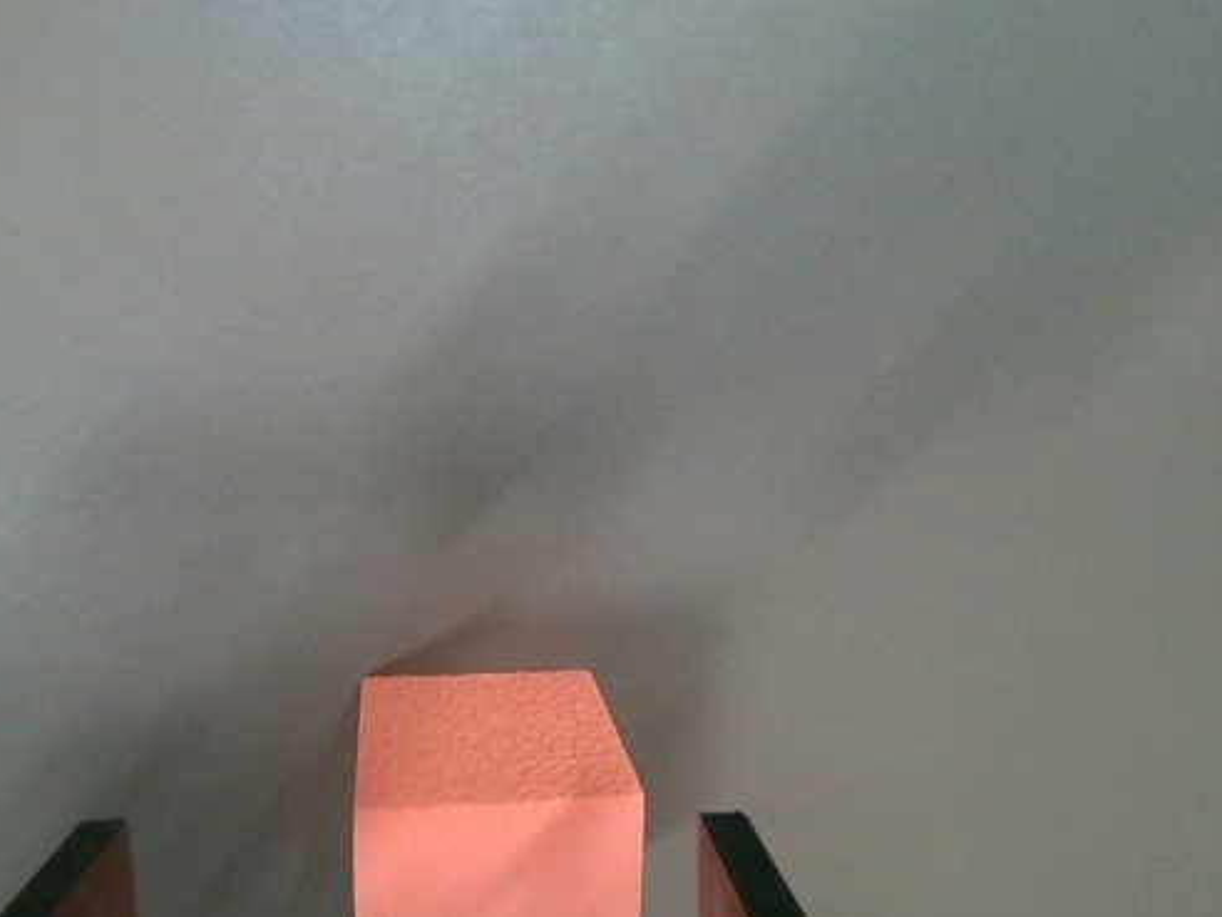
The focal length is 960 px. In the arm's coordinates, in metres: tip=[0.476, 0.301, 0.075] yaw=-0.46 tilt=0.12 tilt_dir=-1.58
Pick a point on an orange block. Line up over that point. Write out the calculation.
Orange block: at (495, 784)
Going straight down, the gripper lands at: (419, 774)
Error right in the picture ≈ 0.014 m
Error up in the picture ≈ -0.004 m
Picture right, in the arm's axes = (cos(yaw), sin(yaw)) = (cos(-0.46), sin(-0.46)) = (0.896, -0.444)
Picture up, in the arm's axes = (-sin(yaw), cos(yaw)) = (0.444, 0.896)
Move = error right × picture right + error up × picture up = 0.014 × (0.896, -0.444) + (-0.004) × (0.444, 0.896) = (0.011, -0.010) m
Target = tip + move = (0.476, 0.301) + (0.011, -0.010) = (0.487, 0.291) m
Length of the move = √(0.011² + (-0.010)²) = 0.015 m
Lined up before moving (within 0.02 m)? 0.015 < 0.02, so yes
